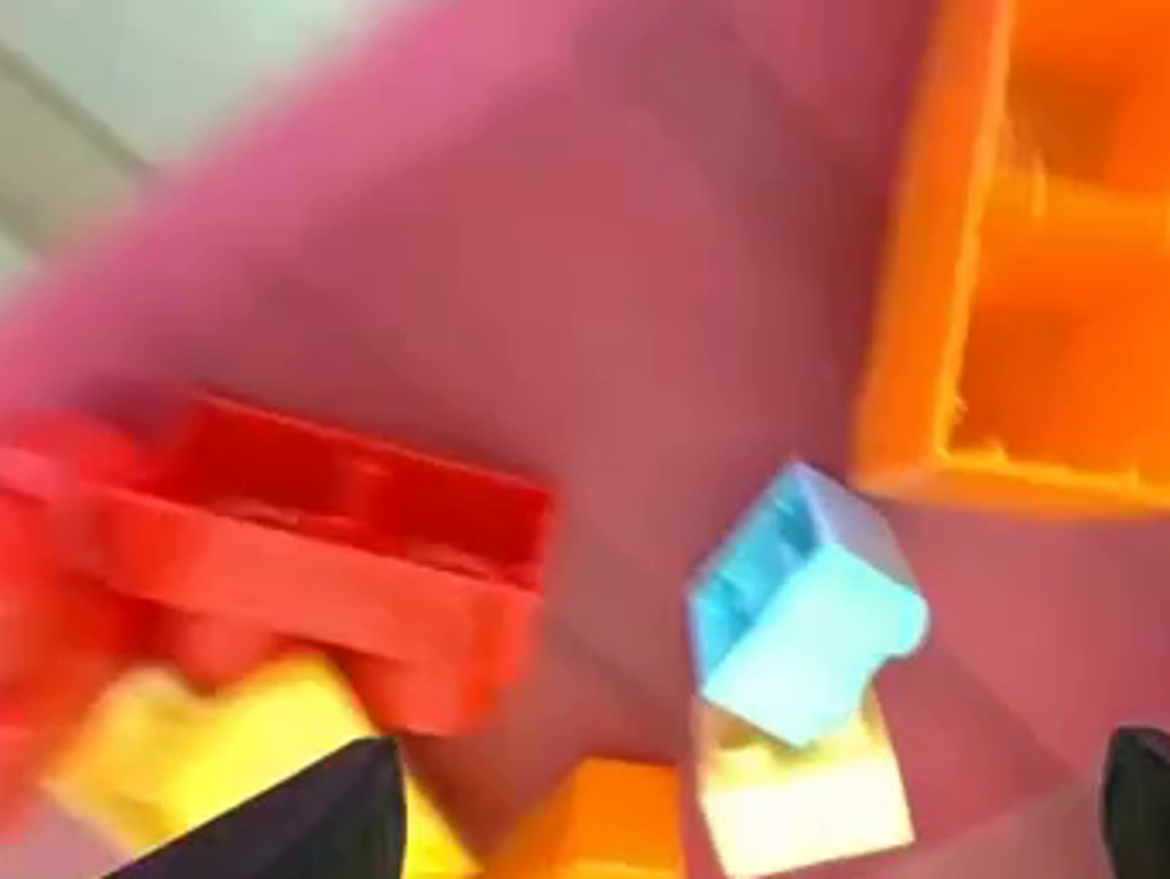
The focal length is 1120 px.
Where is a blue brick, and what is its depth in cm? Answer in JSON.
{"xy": [805, 607], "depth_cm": 16.5}
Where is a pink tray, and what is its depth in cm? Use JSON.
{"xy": [518, 254], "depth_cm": 17.3}
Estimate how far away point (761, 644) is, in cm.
16.8
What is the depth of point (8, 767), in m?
0.14
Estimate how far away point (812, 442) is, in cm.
18.8
